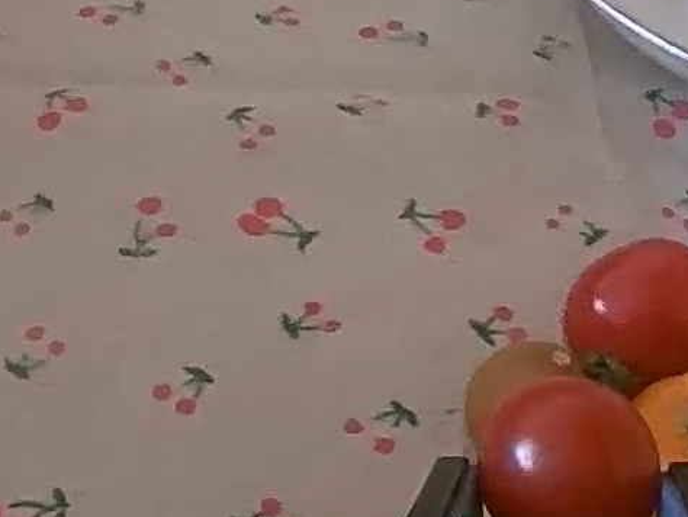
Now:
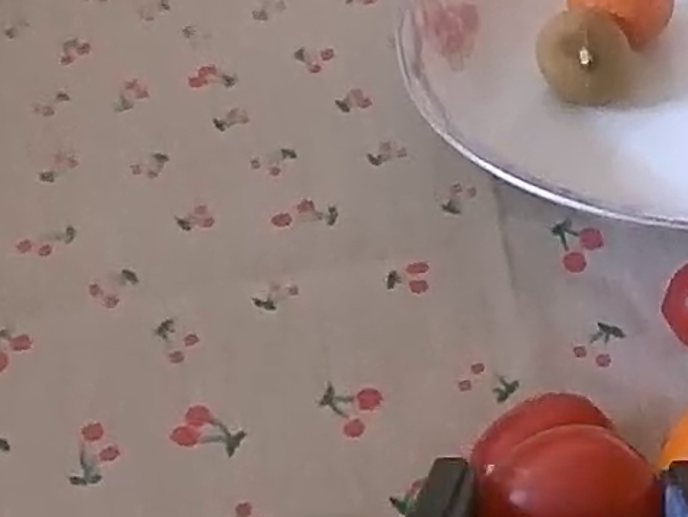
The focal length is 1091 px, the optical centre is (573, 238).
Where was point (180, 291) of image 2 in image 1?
[257, 82]
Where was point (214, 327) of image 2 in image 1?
[291, 123]
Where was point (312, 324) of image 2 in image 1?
[397, 138]
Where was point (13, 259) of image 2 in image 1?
[74, 23]
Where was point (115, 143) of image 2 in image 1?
out of view
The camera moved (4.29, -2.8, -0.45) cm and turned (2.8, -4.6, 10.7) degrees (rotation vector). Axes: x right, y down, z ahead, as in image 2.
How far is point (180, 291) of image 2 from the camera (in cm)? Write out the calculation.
In image 1: (257, 82)
Lens distortion: too large to triangulate
Depth by eye ≈ 28.7 cm
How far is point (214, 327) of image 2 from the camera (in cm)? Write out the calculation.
In image 1: (291, 123)
Lens distortion: too large to triangulate
Depth by eye ≈ 27.8 cm
